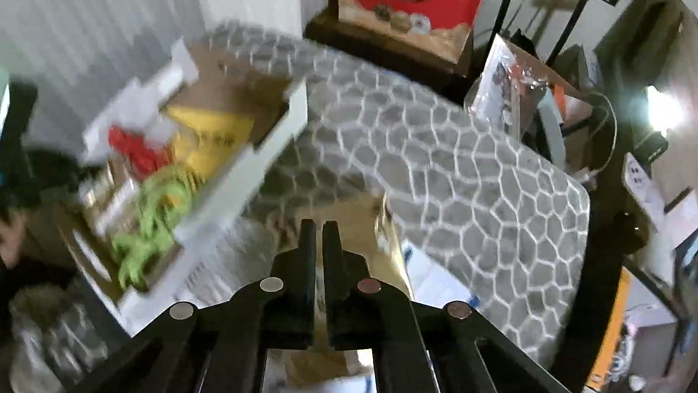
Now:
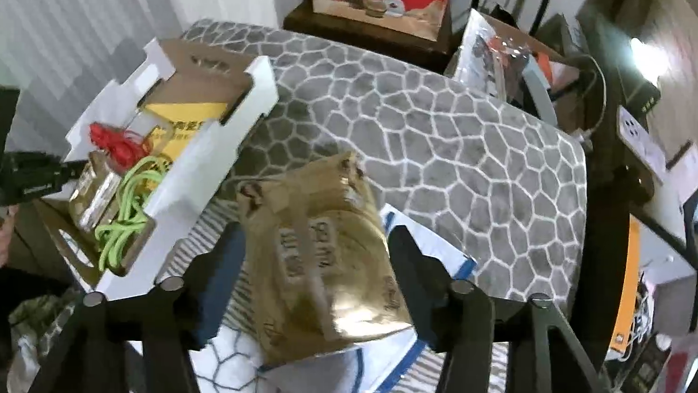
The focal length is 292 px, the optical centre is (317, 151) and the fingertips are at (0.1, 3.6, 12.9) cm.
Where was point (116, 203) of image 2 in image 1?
[136, 213]
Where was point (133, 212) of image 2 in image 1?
[155, 226]
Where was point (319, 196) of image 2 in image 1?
[351, 237]
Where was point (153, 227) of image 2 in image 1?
[180, 247]
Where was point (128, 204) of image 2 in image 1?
[150, 218]
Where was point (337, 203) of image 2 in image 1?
[369, 246]
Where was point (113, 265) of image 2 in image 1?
[134, 281]
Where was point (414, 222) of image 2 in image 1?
[430, 260]
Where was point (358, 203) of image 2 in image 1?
[387, 248]
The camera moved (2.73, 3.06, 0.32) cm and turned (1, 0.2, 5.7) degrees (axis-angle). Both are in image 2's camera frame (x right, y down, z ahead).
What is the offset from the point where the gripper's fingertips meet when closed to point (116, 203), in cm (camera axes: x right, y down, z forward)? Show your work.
Match in image 1: (136, 213)
Lens distortion: too large to triangulate
Depth ≈ 24.3 cm
Right of the camera ≈ -20.5 cm
Down from the camera ≈ 5.2 cm
Offset = (right, down, depth) - fingertips = (-20.5, 5.2, 24.3) - (0.1, 3.6, 12.9) = (-20.6, 1.6, 11.4) cm
Between the fingers? no
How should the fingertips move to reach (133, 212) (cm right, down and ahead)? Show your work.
Match in image 1: (155, 226)
Lens distortion: too large to triangulate
Depth ≈ 22.2 cm
Right of the camera ≈ -16.6 cm
Down from the camera ≈ 5.4 cm
Offset = (right, down, depth) - fingertips = (-16.6, 5.4, 22.2) - (0.1, 3.6, 12.9) = (-16.7, 1.8, 9.3) cm
Between the fingers? no
